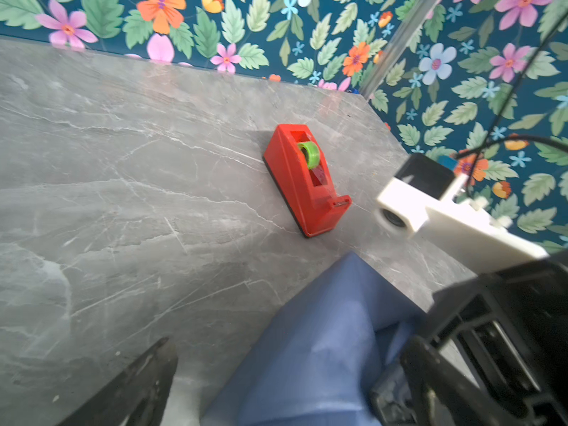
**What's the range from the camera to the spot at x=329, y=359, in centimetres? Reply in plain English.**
The spot at x=329, y=359 is at a depth of 12.7 cm.

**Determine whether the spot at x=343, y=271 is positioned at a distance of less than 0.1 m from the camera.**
no

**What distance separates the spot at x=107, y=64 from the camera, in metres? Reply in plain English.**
The spot at x=107, y=64 sits 0.372 m from the camera.

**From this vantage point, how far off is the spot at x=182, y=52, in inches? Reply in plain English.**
Seen from the camera, the spot at x=182, y=52 lies at a depth of 18.1 in.

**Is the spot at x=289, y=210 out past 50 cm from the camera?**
no

